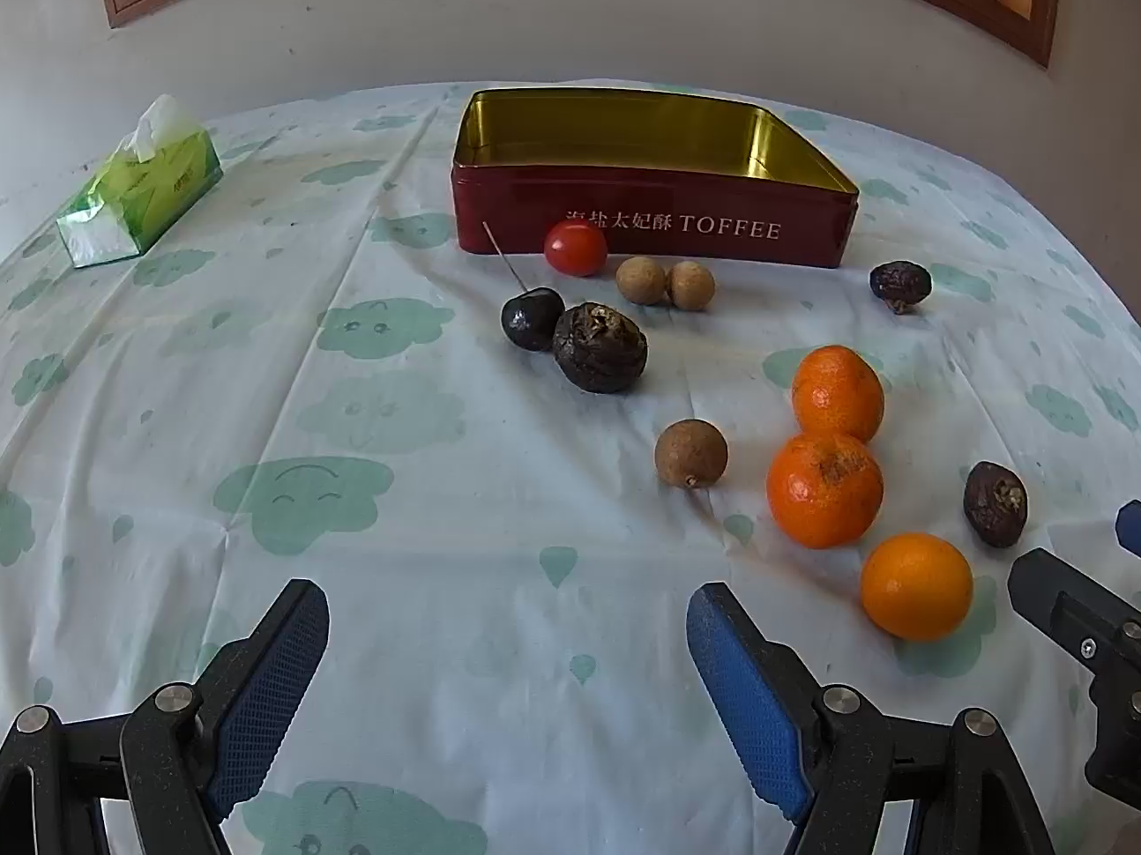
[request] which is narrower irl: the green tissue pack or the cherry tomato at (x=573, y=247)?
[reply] the cherry tomato
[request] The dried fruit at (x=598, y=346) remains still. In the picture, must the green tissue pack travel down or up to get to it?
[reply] down
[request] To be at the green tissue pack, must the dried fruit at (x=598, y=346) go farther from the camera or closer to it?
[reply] farther
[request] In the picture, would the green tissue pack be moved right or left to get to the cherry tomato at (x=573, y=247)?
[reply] right
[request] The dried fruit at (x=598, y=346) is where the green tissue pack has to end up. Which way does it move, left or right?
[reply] right
